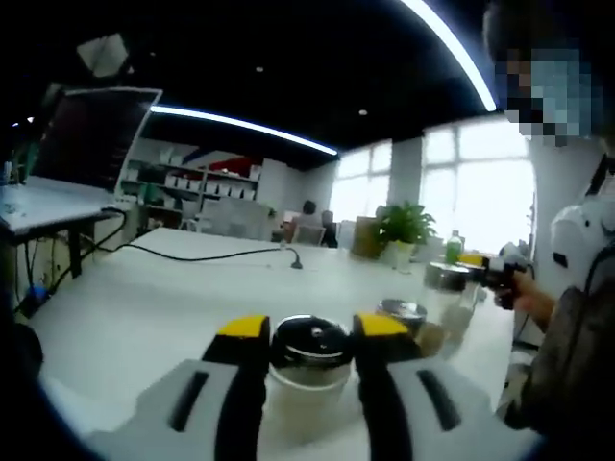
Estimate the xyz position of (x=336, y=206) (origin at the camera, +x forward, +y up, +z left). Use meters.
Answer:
(4.379, 0.461, -0.531)

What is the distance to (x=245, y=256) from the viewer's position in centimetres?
65.0

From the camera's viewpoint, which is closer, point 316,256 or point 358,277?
point 358,277

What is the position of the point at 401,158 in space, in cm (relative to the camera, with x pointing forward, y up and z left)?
(295.3, 113.9, -146.2)

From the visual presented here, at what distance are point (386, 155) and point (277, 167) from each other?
3127mm

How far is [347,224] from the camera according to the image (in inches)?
54.48

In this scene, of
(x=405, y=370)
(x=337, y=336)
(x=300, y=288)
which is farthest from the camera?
(x=300, y=288)

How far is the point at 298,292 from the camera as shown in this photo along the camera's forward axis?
406mm

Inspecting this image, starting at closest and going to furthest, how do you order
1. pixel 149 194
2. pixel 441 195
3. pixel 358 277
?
pixel 358 277, pixel 441 195, pixel 149 194

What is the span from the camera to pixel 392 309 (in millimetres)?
144

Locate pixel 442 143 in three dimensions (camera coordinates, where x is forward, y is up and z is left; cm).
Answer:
(231.6, 124.3, -191.4)

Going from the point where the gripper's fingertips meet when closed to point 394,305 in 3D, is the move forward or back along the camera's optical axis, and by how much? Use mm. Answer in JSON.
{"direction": "forward", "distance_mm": 29}

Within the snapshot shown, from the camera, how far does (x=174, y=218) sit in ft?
13.317

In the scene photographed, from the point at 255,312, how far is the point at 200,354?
13.3cm

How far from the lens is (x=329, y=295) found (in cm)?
41.8

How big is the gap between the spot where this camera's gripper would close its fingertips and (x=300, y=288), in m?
0.322

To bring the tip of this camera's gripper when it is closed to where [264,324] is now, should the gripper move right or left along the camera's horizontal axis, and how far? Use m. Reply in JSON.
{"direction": "left", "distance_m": 0.023}

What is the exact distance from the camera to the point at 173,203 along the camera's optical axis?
13.237 feet

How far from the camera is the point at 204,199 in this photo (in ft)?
14.424

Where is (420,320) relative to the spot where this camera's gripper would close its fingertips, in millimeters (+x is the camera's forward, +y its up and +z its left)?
(7, -23, -88)

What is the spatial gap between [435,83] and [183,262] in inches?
123.46

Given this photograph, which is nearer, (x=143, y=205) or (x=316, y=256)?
(x=316, y=256)

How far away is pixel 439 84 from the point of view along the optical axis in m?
1.771

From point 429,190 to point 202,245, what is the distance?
284.4 cm

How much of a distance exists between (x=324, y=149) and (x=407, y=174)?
191.8 centimetres

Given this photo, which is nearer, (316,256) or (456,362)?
(456,362)

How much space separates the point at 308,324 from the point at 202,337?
0.163 meters
